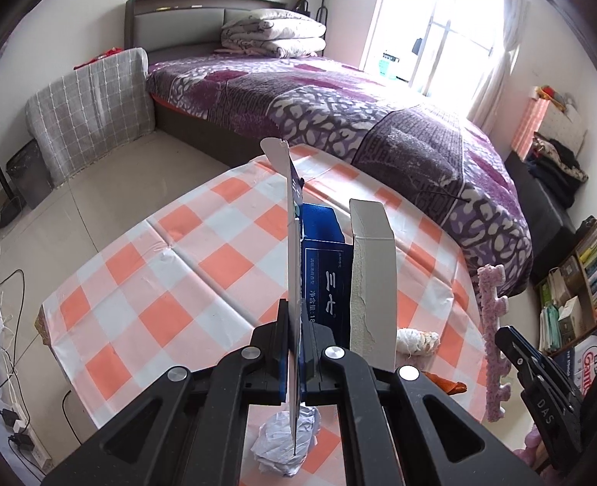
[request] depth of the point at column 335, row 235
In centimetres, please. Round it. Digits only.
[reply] 15
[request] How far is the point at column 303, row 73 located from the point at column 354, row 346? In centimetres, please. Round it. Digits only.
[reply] 113
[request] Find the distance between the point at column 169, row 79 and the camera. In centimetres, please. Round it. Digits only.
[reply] 76
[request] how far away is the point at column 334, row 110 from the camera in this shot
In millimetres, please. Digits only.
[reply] 558
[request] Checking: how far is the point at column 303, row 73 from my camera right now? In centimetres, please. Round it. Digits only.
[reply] 89
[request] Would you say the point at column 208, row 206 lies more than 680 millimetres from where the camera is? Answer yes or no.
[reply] No.
